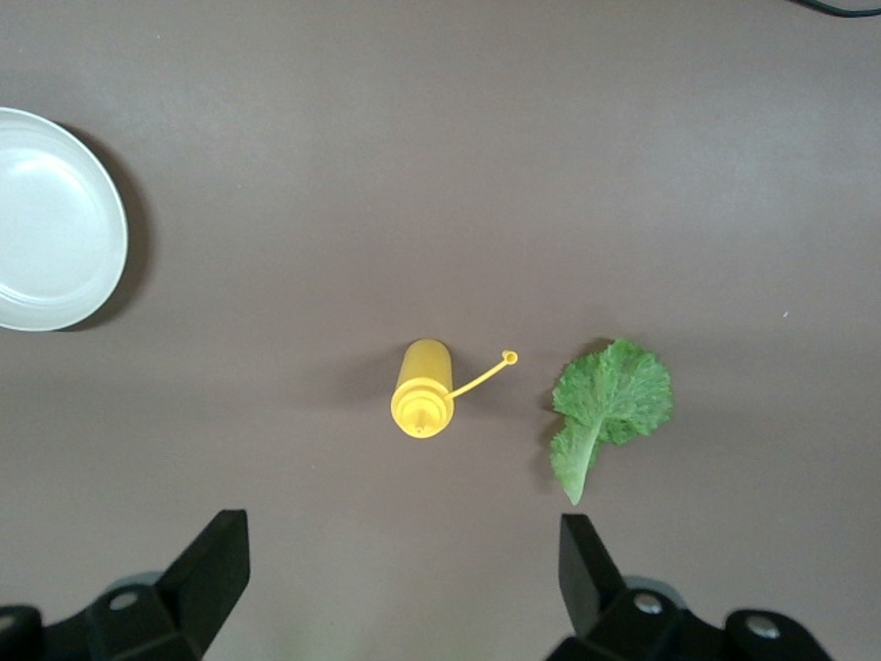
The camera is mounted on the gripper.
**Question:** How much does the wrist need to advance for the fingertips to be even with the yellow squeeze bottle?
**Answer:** Roughly 230 millimetres ahead of the tips.

